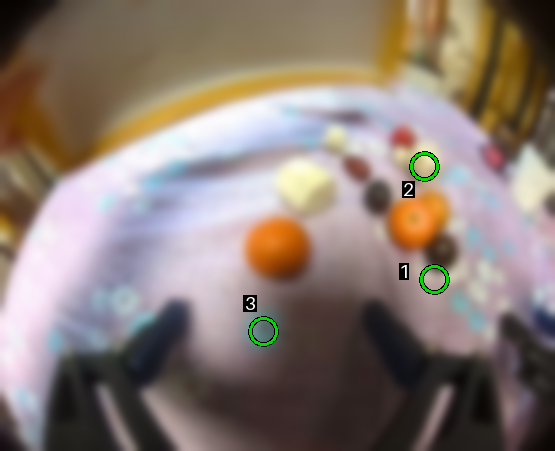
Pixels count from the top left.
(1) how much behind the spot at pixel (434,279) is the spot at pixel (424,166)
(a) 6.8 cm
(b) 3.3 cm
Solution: (b) 3.3 cm
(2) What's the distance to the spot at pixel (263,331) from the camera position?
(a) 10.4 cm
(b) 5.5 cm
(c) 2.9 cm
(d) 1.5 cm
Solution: (a) 10.4 cm
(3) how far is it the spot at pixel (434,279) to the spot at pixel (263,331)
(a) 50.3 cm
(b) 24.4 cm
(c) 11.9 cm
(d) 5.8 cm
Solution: (c) 11.9 cm
